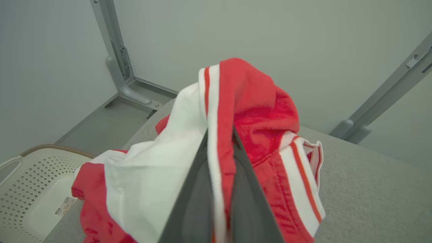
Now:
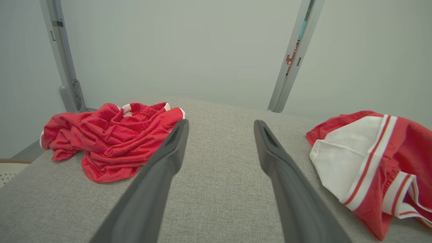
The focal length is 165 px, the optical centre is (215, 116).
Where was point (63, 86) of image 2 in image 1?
[110, 58]
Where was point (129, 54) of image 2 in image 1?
[181, 22]
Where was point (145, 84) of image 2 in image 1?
[196, 62]
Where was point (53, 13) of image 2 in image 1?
out of view
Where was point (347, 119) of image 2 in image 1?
out of view
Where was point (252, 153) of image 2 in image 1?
out of view
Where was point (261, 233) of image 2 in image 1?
out of view
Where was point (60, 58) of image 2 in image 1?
[104, 23]
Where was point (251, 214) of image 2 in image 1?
out of view
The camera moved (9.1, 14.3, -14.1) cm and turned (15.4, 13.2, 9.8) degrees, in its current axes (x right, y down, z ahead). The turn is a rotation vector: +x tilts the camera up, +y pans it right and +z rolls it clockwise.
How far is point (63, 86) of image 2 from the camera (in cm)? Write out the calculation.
In image 1: (110, 58)
Lens distortion: too large to triangulate
Depth ~ 68.9 cm
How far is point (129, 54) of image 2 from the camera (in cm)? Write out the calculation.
In image 1: (181, 22)
Lens distortion: small
Corrected for the turn = (181, 22) rotated by (-15.4, -13.2, -9.8) degrees = (133, 79)
Shift in y = 79 - 54 = 25 px
Pixels from centre = 79 - 116 = -37 px
Depth = (focal length * move down - pixels from centre * move ahead) / shift = (165 * 14.3 - (-37) * (-14.1)) / 25 = (2359.5 - 521.7) / 25 = 1837.8 / 25 = 73.5 cm
